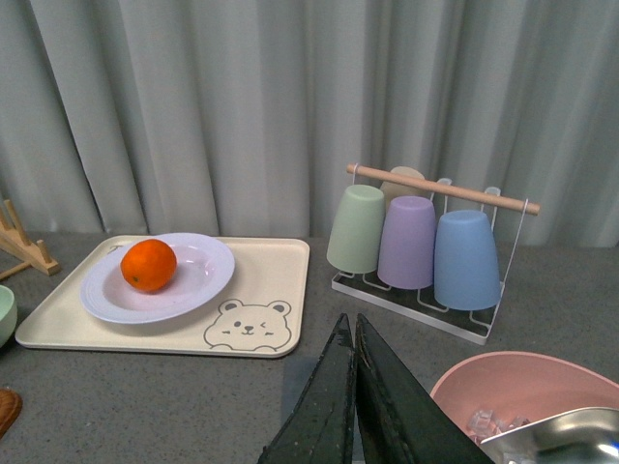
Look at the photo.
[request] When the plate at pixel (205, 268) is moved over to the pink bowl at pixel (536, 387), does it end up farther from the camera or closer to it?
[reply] closer
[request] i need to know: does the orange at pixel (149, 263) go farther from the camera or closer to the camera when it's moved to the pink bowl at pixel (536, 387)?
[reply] closer
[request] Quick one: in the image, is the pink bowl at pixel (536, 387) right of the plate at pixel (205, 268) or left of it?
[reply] right
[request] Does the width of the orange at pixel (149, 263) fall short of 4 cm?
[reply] nope
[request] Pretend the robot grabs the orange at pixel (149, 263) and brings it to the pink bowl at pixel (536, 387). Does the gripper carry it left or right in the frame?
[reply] right
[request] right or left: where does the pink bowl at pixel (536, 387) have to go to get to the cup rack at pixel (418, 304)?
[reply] left
